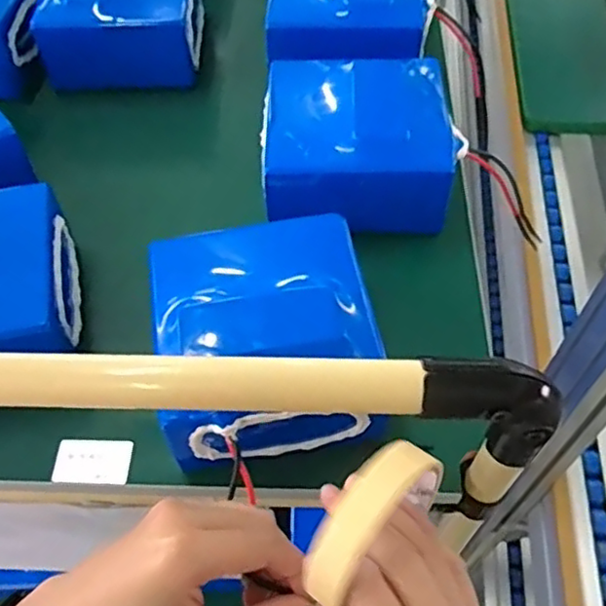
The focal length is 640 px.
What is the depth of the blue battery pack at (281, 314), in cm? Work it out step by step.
Opposite edges: (267, 223), (267, 457)
Physical size ≈ 15.6 cm
Apparent size = 457 - 223 = 234 px
Distance from the camera = focal length · physical size / apparent size = 640 · 15.6 / 234 = 42.7 cm
